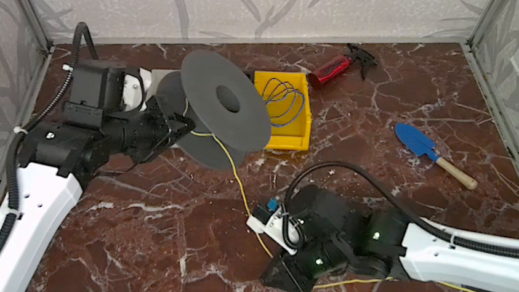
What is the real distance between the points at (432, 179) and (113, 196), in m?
0.68
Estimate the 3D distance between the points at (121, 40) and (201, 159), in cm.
65.7
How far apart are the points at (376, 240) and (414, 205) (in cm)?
40.3
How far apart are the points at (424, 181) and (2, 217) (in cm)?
82.8
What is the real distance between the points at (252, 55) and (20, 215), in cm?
82.5
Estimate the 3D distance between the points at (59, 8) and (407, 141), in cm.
93.3
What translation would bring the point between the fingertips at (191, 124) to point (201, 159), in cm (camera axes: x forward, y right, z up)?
-2.7, 1.9, -5.3
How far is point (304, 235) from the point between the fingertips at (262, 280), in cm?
10.8
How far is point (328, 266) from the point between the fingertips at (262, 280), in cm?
14.6
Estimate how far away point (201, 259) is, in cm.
87.1
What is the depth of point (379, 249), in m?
0.57
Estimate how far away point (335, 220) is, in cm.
61.8
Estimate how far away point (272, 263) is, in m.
0.72
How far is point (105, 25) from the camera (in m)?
1.24
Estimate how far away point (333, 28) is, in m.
1.26
